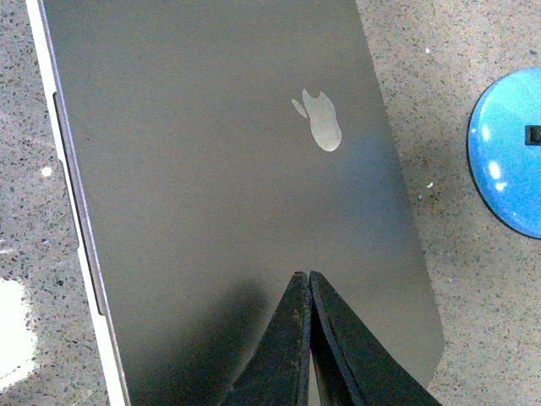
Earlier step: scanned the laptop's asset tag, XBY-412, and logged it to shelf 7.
[request] How far does the spot at pixel [247, 28] lie from the point of view of this shot?
[reply] It's about 125 millimetres away.
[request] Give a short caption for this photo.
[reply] Gripper above a laptop on a speckled surface
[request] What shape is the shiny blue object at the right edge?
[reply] It looks round, though part of it is cut off by the edge of the photo.
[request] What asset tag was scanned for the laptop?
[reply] XBY-412
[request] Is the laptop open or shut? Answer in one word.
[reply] Shut
[request] Is the lid at pixel [211, 168] nearer than 50 millimetres to the camera or not?
[reply] No
